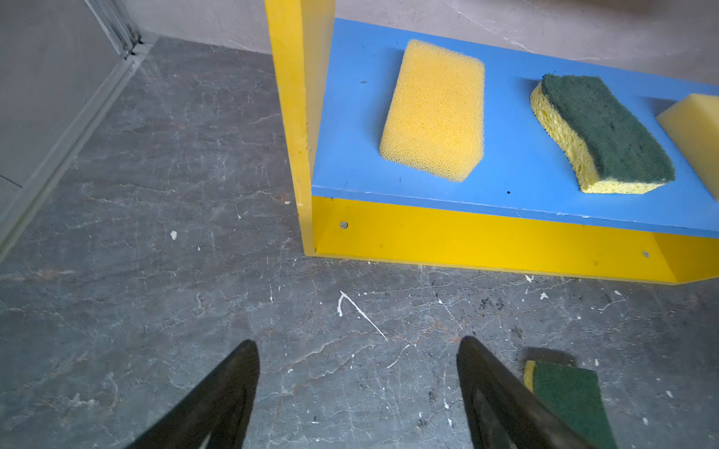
Q: With the camera looking straight north, which compass direction, east or west, leads from the green sponge seen at x=620, y=161 toward the yellow sponge seen at x=433, y=136?
A: West.
Q: If the gripper were lined up over the green sponge seen at x=620, y=161 but meant to reach the yellow sponge seen at x=433, y=136, which way should it shift in the image, right or left?
A: Left.
